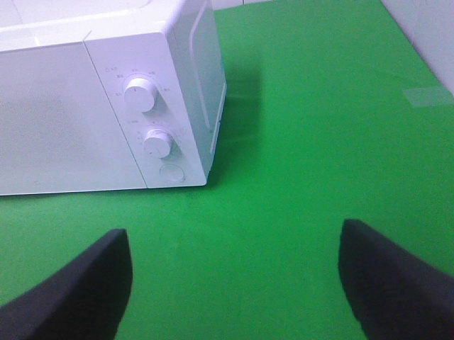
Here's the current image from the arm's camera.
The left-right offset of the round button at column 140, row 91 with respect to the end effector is 9 cm left.
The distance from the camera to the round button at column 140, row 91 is 41 cm.
